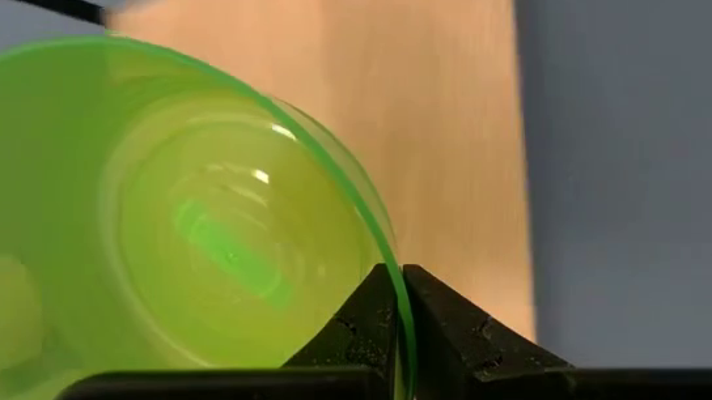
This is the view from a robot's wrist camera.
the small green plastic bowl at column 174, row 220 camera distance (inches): 6
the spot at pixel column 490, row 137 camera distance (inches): 7
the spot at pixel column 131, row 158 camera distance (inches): 5
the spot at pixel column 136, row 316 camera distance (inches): 6
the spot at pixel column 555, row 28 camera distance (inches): 8
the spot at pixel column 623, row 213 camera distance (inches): 7
